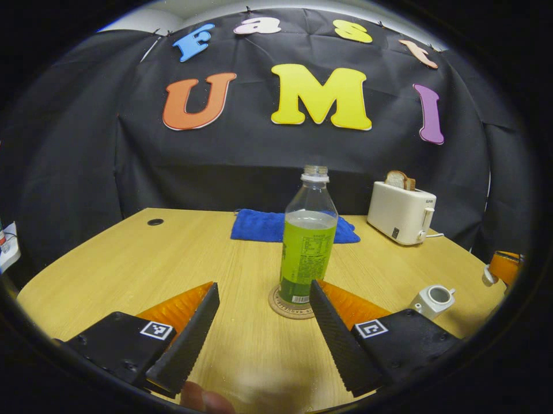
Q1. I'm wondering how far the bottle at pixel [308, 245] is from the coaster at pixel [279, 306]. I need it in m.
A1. About 0.113 m

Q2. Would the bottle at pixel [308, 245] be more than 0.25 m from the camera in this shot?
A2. No

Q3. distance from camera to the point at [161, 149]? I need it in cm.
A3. About 51.3 cm

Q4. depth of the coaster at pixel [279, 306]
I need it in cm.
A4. About 20.5 cm

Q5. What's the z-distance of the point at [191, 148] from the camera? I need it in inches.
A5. About 20.2 in

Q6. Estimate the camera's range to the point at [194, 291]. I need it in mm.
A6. About 114 mm

